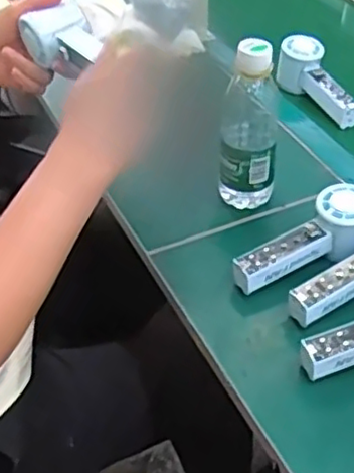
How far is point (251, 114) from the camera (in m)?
0.65
